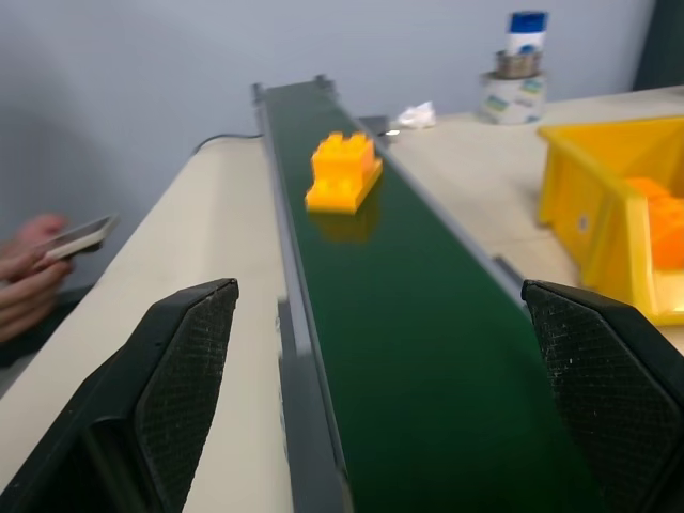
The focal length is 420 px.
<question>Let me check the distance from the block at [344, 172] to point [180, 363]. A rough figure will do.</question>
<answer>~182 millimeters.</answer>
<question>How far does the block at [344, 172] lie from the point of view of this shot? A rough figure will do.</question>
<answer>~237 millimeters.</answer>
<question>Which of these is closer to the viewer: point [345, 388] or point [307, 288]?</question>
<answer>Point [345, 388].</answer>
